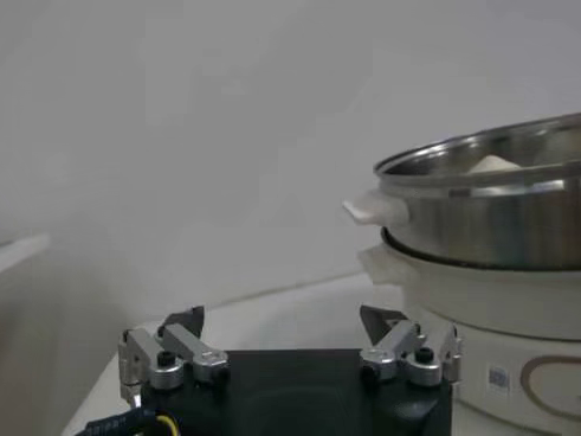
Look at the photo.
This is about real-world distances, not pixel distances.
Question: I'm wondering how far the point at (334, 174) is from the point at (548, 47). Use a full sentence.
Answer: The distance separating the point at (548, 47) and the point at (334, 174) is roughly 40.4 cm.

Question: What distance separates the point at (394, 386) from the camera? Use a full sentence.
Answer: From the viewpoint of this photo, the point at (394, 386) is 15.2 cm away.

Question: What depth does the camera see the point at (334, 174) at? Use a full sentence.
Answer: The camera is separated from the point at (334, 174) by 68.2 cm.

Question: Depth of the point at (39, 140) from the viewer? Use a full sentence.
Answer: The range from the camera to the point at (39, 140) is 62.2 cm.

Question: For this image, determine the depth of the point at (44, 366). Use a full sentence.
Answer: The point at (44, 366) lies at roughly 71.1 cm from the camera.

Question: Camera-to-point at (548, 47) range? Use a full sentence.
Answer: The estimated depth of the point at (548, 47) from the camera is 66.8 cm.

